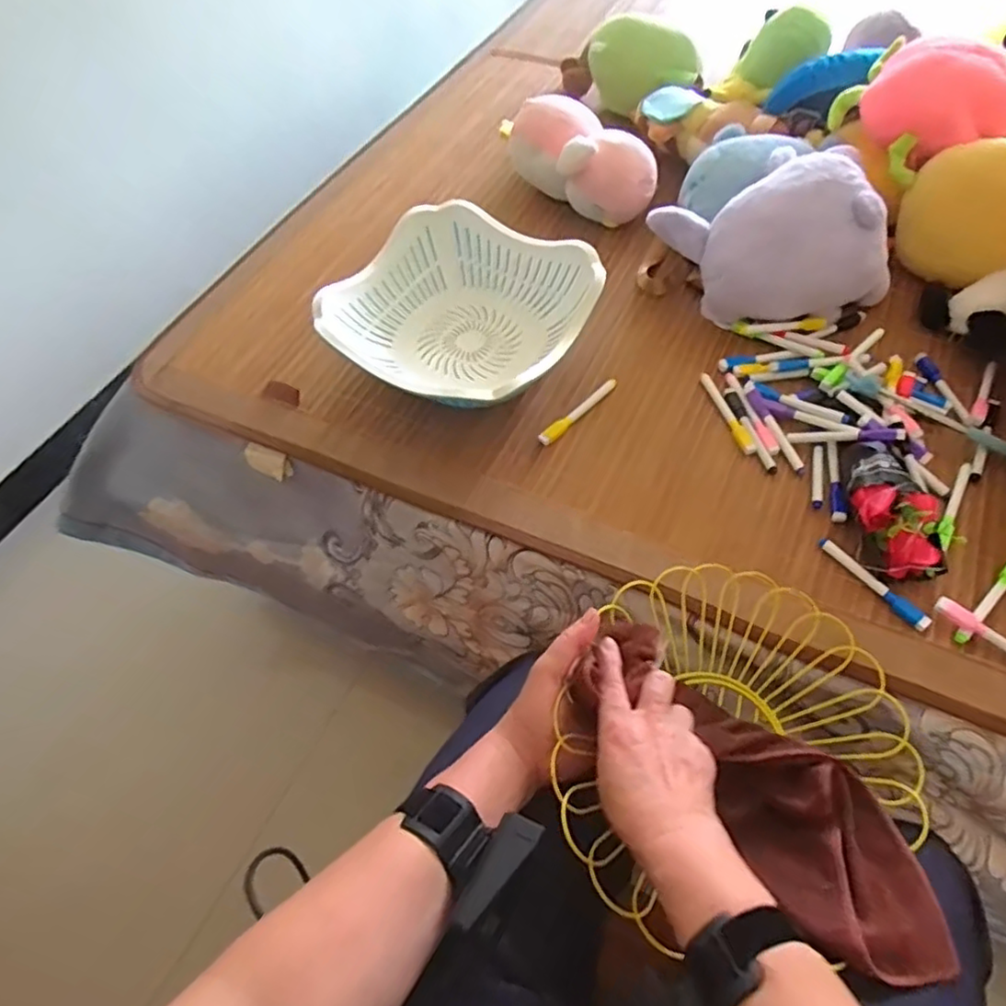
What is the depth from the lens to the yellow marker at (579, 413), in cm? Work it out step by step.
Edges: (540, 444), (615, 379)
True span parallel to the image plane ≈ 10.8 cm
Span in pixels = √((615 − 540)² + (444 − 379)²) = 99 px
Focal length ≈ 620 px
Distance from the camera = focal length × true span ÷ span in pixels = 620 × 10.8 ÷ 99 = 67.6 cm
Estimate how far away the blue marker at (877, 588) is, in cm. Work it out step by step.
Edges: (818, 543), (928, 628)
True span parallel to the image plane ≈ 12.7 cm
Span in pixels = √((928 − 818)² + (628 − 543)²) = 139 px
Distance from the camera = focal length × true span ÷ span in pixels = 620 × 12.7 ÷ 139 = 56.6 cm
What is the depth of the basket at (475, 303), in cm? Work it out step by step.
Edges: (321, 288), (552, 368)
True span parallel to the image plane ≈ 27.4 cm
Span in pixels = √((552 − 321)² + (368 − 288)²) = 244 px
Distance from the camera = focal length × true span ÷ span in pixels = 620 × 27.4 ÷ 244 = 69.6 cm
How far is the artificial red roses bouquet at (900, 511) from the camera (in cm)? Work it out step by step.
Edges: (882, 443), (912, 579)
True span parallel to the image plane ≈ 13.1 cm
Span in pixels = √((912 − 882)² + (579 − 443)²) = 139 px
Distance from the camera = focal length × true span ÷ span in pixels = 620 × 13.1 ÷ 139 = 58.4 cm
